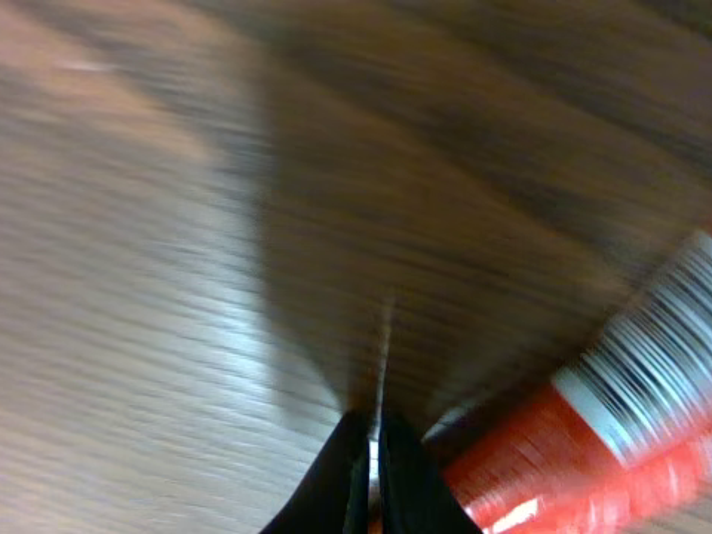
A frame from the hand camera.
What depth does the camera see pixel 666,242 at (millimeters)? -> 74 millimeters.
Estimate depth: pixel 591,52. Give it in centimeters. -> 6.6 centimeters.
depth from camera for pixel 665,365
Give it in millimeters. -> 81 millimeters.
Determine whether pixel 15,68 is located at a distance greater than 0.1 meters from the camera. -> No.
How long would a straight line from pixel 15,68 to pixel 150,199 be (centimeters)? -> 2.8 centimeters.
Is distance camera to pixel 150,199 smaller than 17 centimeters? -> Yes.
